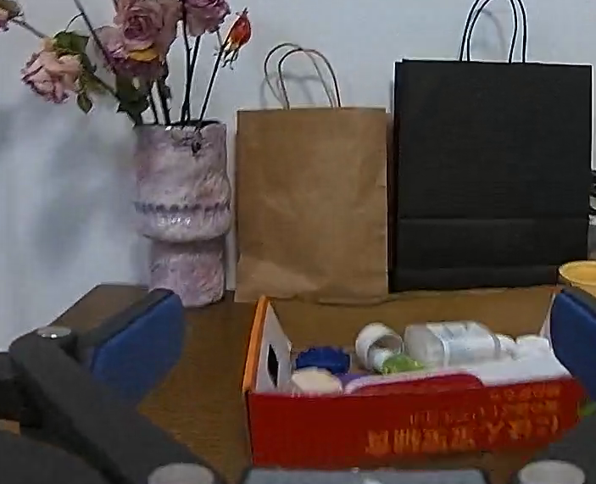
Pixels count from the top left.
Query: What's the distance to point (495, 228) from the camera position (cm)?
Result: That's 77.9 cm.
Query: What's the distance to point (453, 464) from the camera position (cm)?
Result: That's 46.4 cm.
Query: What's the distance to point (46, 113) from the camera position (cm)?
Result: That's 91.5 cm.
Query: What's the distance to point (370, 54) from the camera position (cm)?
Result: That's 85.0 cm.
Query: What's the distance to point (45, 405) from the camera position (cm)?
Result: That's 8.5 cm.
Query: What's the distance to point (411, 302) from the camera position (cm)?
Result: That's 68.1 cm.
